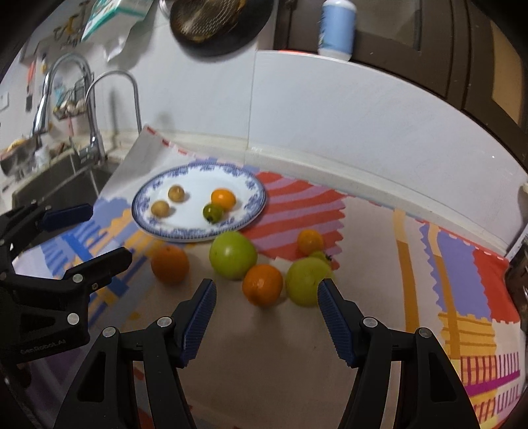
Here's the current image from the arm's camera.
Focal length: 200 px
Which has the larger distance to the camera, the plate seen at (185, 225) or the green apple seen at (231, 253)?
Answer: the plate
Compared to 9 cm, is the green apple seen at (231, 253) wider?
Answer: no
